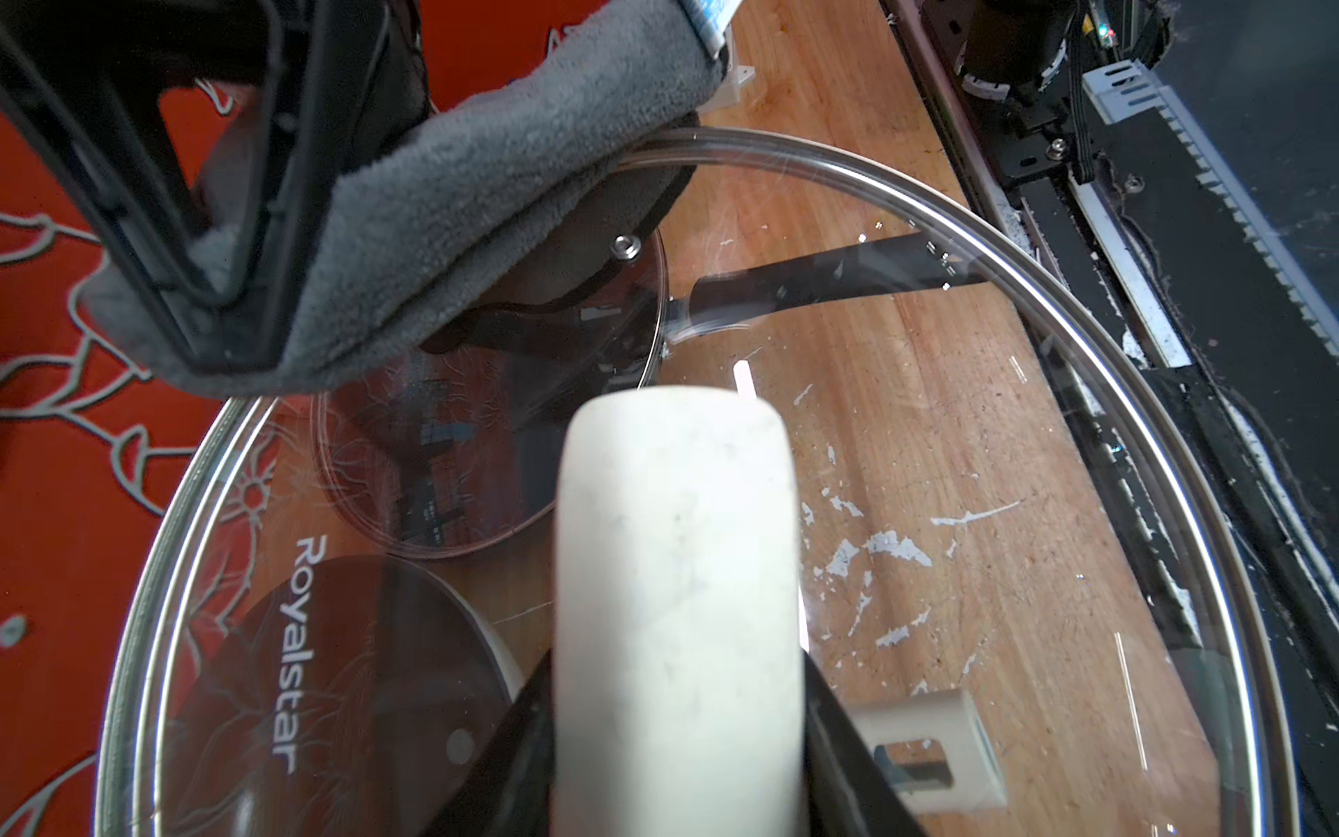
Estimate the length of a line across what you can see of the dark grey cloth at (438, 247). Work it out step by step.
Real size ≈ 3.7 cm
Endpoints: (389, 154), (469, 305)
Size in the image = √((469 − 389)² + (305 − 154)²) = 171 px
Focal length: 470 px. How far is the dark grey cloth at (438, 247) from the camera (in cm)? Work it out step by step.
Depth = focal length × real size ÷ size in the image = 470 × 3.7 ÷ 171 = 10.2 cm
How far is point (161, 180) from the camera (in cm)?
8.6
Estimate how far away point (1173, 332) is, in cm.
28.6
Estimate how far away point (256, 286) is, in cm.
9.3
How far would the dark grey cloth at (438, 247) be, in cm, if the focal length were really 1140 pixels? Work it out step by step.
Depth = focal length × real size ÷ size in the image = 1140 × 3.7 ÷ 171 = 24.7 cm
